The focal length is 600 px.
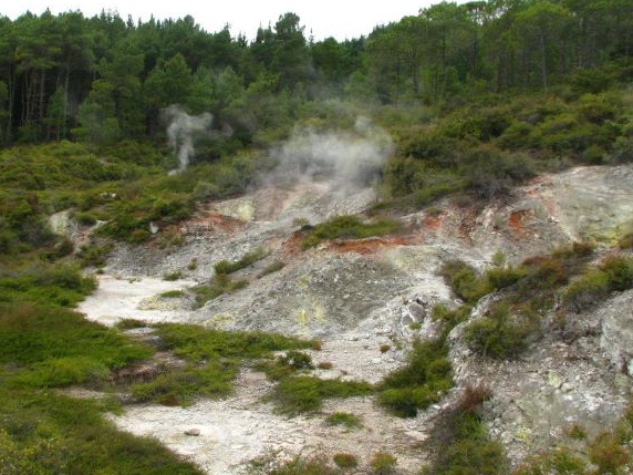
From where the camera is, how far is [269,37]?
69.6 meters

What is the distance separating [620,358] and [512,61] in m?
40.9

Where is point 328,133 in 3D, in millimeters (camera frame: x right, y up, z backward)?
(765, 7013, -40462)

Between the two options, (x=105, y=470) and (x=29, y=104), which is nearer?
(x=105, y=470)

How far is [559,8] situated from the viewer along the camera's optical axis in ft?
145

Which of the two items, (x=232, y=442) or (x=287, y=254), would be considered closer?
(x=232, y=442)

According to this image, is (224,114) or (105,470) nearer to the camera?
(105,470)

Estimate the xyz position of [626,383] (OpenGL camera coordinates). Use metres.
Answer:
(5.86, -2.76, -11.70)

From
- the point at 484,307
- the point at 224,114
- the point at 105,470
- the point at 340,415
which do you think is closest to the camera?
the point at 105,470

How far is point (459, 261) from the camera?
2265 cm

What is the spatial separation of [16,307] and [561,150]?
24.6 metres

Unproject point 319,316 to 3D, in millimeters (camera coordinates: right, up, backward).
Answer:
(83, -2637, -20216)

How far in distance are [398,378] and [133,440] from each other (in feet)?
21.6

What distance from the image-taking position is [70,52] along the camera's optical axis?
188 feet

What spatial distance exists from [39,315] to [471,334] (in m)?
13.6

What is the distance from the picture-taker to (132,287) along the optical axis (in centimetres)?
2666

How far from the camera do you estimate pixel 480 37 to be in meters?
53.0

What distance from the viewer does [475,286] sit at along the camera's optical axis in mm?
19431

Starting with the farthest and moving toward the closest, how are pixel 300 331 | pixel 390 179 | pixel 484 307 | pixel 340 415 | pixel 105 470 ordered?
1. pixel 390 179
2. pixel 300 331
3. pixel 484 307
4. pixel 340 415
5. pixel 105 470

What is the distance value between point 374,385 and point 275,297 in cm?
728

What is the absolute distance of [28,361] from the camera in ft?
53.3

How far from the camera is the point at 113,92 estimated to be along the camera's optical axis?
5554cm

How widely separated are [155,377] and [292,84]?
173ft
